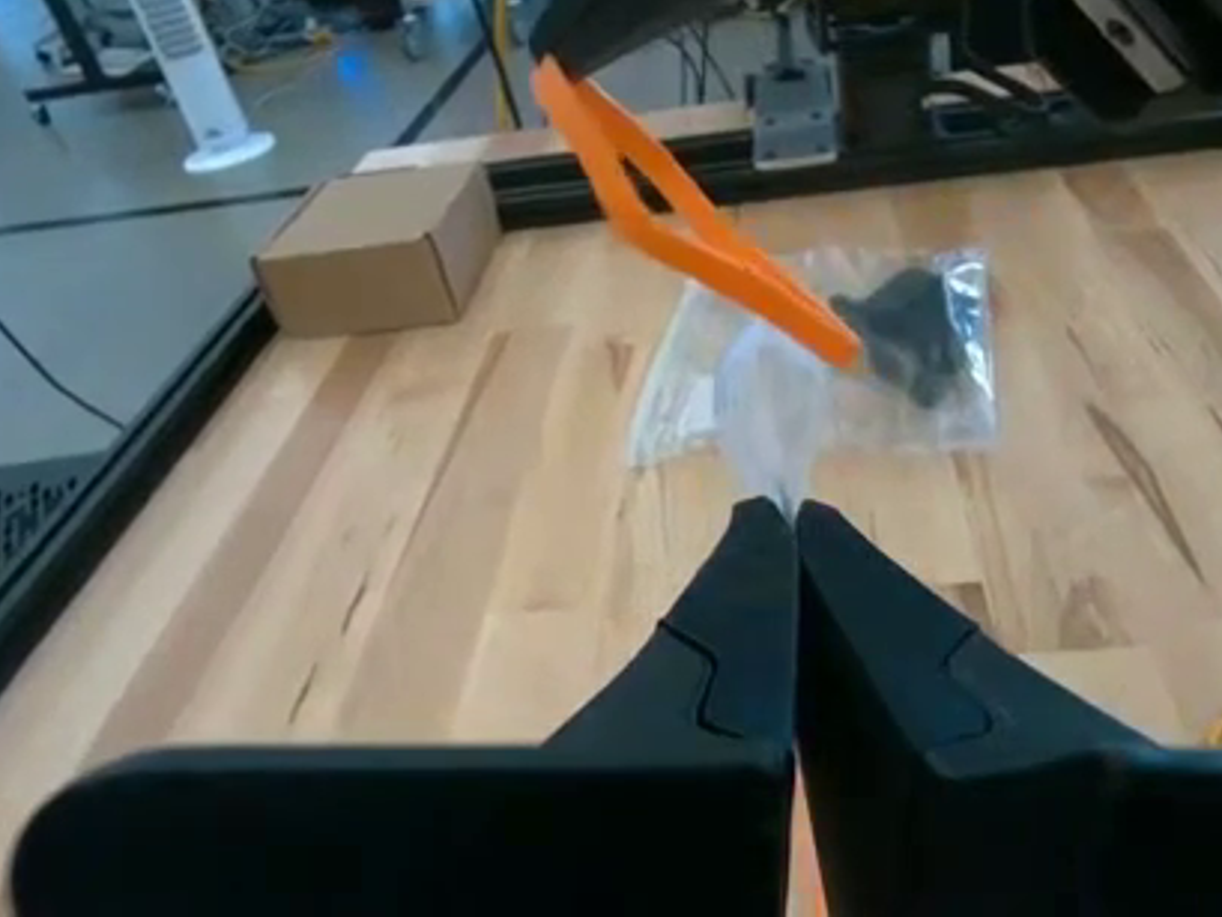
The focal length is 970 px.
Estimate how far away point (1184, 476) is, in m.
0.35
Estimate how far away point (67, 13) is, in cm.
342.6
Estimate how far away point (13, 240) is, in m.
2.84
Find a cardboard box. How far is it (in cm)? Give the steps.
Location: (368, 264)
Endpoints: (254, 264), (495, 239)
Apparent size = sqrt((495 - 254)^2 + (264 - 239)^2) = 242 px
Physical size ≈ 13.3 cm
Depth = focal length * physical size / apparent size = 970 * 13.3 / 242 = 53.3 cm
